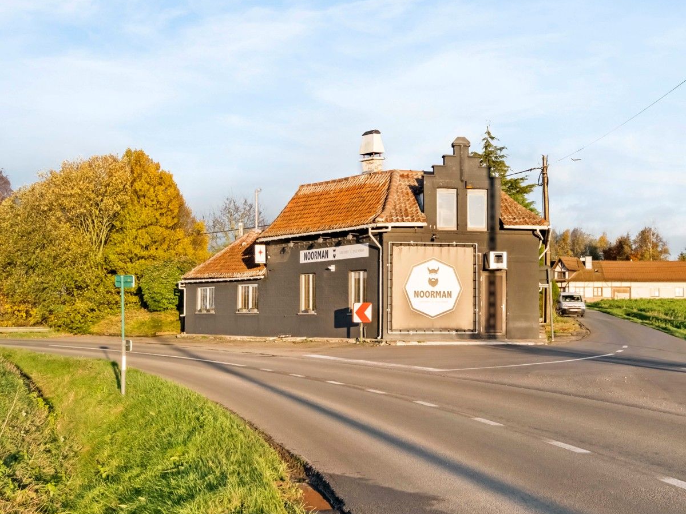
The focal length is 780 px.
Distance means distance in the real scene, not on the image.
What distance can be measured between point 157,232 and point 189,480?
143ft

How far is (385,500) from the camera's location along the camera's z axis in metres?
7.19

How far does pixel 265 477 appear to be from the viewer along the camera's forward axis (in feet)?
25.6

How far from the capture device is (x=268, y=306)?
1417 inches

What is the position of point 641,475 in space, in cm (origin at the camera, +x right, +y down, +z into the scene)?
(299, 219, 774)

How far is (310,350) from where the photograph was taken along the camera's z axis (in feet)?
93.7

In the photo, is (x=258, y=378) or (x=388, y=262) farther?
(x=388, y=262)

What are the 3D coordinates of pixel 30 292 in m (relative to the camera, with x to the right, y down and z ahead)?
(-18.12, 2.06, 46.31)

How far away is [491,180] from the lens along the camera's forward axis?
32.3m

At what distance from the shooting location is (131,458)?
10.7 meters

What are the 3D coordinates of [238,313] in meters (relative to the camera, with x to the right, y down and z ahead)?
(-5.01, 2.73, 38.08)

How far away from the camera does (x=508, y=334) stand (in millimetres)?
31932

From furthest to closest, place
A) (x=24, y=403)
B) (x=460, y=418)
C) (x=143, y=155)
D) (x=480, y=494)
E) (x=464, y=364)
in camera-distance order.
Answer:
(x=143, y=155)
(x=464, y=364)
(x=24, y=403)
(x=460, y=418)
(x=480, y=494)

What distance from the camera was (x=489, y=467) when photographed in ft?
27.3

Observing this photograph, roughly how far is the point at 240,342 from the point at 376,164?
1077 cm

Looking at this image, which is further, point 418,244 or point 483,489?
point 418,244

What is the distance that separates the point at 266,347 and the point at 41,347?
863 cm

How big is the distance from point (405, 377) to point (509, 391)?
3.66 meters

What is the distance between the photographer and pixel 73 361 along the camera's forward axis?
22218mm

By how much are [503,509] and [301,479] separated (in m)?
2.53

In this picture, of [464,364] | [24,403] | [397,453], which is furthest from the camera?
[464,364]

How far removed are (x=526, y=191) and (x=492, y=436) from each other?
1844 inches

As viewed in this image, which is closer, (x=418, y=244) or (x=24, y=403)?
(x=24, y=403)
